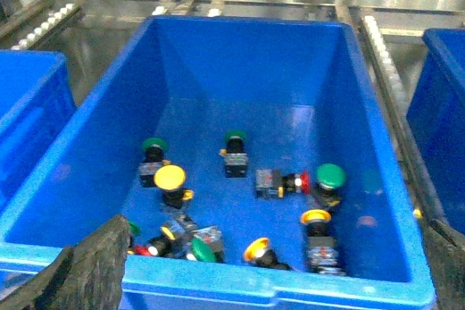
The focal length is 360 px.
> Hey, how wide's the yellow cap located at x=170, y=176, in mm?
40 millimeters
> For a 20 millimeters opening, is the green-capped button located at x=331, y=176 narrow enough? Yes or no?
No
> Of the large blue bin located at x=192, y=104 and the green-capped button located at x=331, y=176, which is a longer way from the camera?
The large blue bin
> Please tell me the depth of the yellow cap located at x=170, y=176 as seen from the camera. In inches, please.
19.4 inches
